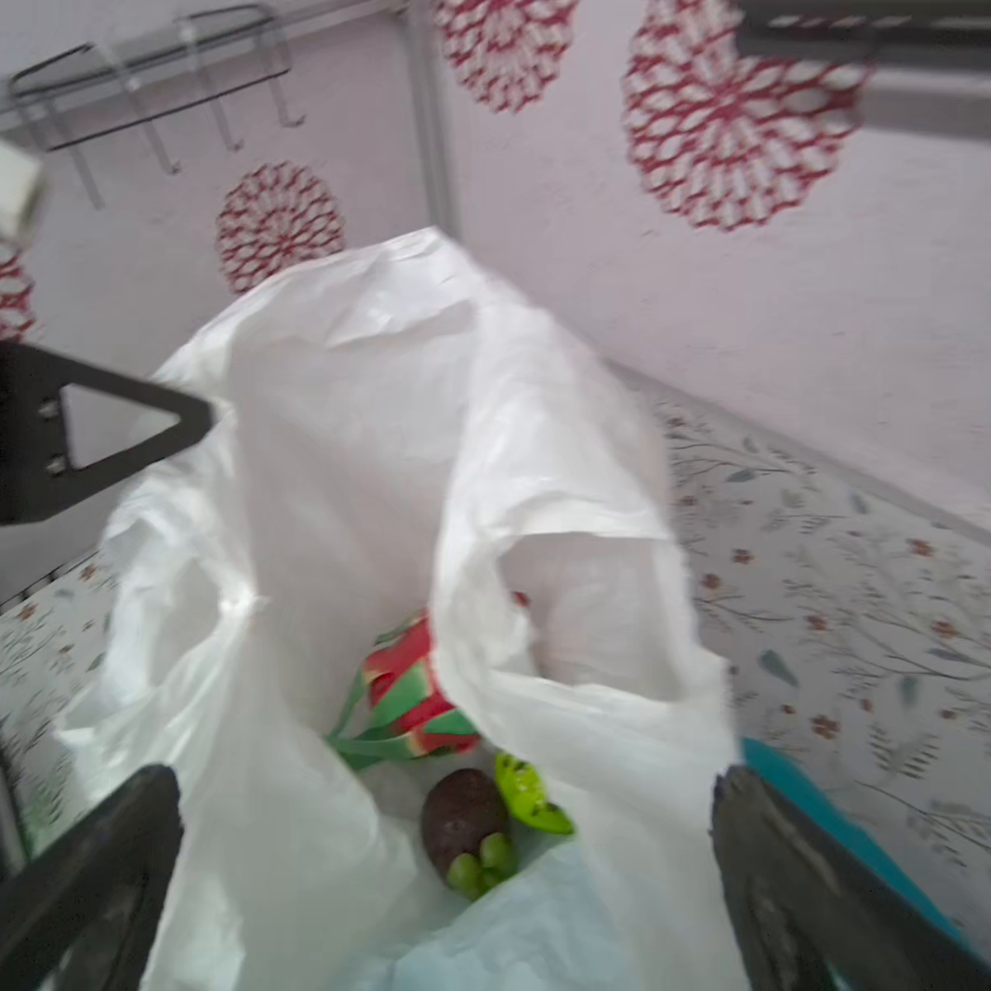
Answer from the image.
Would the hand remain short of the plastic bag located at (358, 404) following a 170 millimeters forward move along its axis? Answer: yes
The plastic bag located at (358, 404), left or right of the fingertips, and how much (mm)? Digits only. Count right as positive. Answer: -48
